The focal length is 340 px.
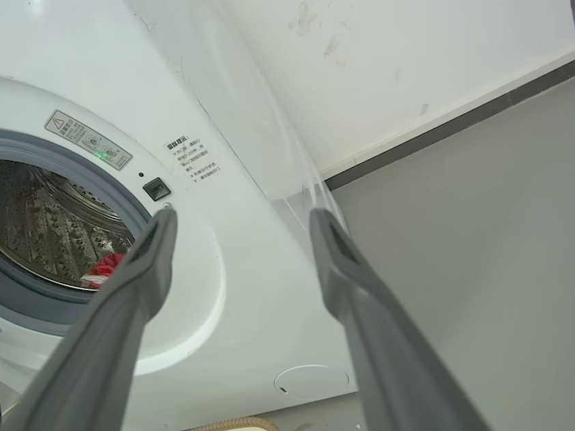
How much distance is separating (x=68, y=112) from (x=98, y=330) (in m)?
0.294

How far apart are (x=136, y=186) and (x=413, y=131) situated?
2.577 ft

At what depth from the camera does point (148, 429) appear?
646 millimetres

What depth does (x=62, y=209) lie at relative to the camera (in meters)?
0.751

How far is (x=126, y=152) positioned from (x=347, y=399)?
518 millimetres

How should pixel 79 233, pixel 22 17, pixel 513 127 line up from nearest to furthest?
pixel 22 17
pixel 79 233
pixel 513 127

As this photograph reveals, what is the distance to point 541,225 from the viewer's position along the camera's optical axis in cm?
65.1

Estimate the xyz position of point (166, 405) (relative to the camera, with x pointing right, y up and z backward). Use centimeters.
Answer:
(-21.1, -33.4, -57.9)

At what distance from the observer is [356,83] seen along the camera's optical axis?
0.850 metres

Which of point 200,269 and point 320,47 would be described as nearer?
point 200,269

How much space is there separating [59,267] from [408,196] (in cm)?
80.3

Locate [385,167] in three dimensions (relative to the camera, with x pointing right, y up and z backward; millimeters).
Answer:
(267, 137, -989)

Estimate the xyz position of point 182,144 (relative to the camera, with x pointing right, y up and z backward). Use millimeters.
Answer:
(-93, 63, -289)

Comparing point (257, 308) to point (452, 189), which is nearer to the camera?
point (257, 308)

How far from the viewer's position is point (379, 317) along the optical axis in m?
0.075

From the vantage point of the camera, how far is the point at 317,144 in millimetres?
939

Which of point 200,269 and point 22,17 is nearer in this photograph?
point 22,17

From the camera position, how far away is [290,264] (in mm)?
384

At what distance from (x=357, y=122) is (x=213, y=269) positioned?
653 mm

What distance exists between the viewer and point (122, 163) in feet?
1.039

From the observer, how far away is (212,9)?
51.5 cm

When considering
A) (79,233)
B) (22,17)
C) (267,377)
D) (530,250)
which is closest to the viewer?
(22,17)

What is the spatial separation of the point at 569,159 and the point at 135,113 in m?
0.810
